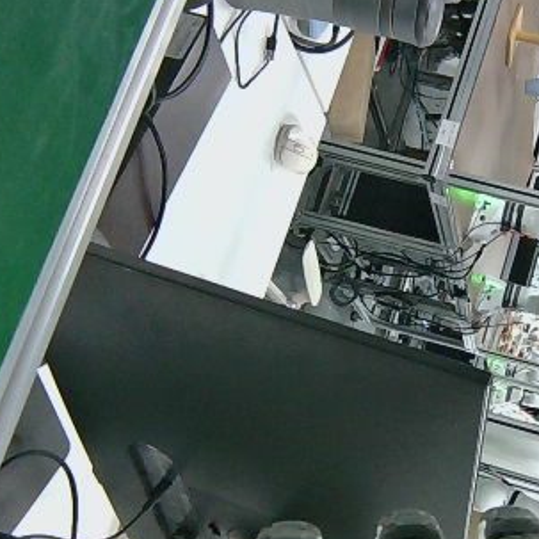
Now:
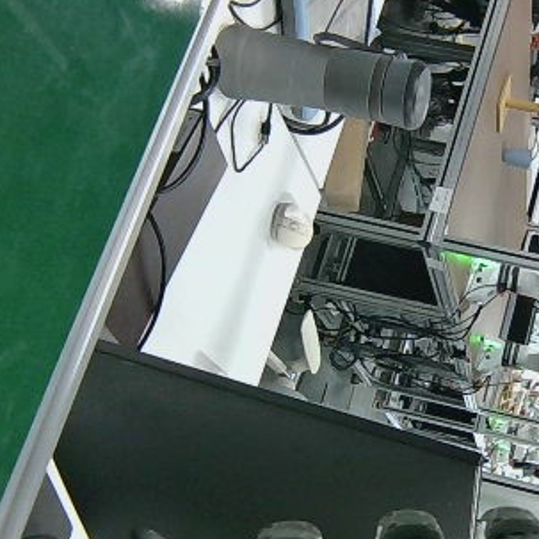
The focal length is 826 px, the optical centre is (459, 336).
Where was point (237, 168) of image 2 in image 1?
[241, 83]
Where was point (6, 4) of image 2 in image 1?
out of view
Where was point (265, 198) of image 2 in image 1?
[269, 118]
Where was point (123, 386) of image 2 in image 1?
[122, 295]
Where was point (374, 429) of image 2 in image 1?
[380, 344]
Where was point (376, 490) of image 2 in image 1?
[381, 409]
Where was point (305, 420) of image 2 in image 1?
[310, 335]
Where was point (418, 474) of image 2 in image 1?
[426, 393]
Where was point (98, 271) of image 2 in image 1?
[97, 150]
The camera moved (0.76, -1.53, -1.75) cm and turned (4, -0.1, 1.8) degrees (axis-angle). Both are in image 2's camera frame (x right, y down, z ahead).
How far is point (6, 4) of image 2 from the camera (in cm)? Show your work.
Same point in image 1: out of view, so can't triangulate
Depth by eye ≈ 22.2 cm
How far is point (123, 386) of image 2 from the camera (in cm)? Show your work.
Same point in image 1: (122, 295)
Lens distortion: small
Without the rotation = (122, 295) rotated by (-4, 0.1, -1.8) degrees = (124, 363)
Shift in y = 363 − 386 = -23 px
Pixels from centre = 363 − 336 = 27 px
Depth = (focal length × move down − pixels from centre × move ahead) ÷ shift = (826 × (-1.53) − 27 × (-1.75)) ÷ (-23) = (-1263.78 − (-47.25)) ÷ (-23) = -1216.53 ÷ (-23) = 52.9 cm
